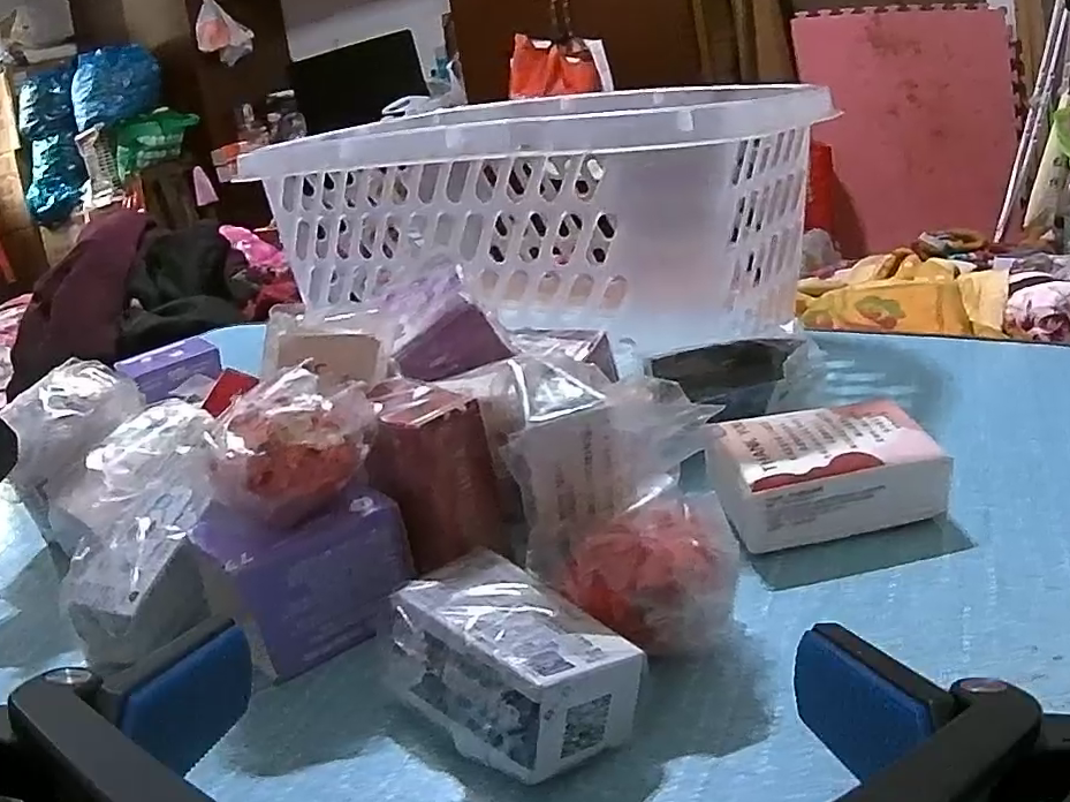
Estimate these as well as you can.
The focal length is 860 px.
> Can the hand, opened 0.021 m, get around the wrapped white box located at (515, 679)? Return a boolean.
False
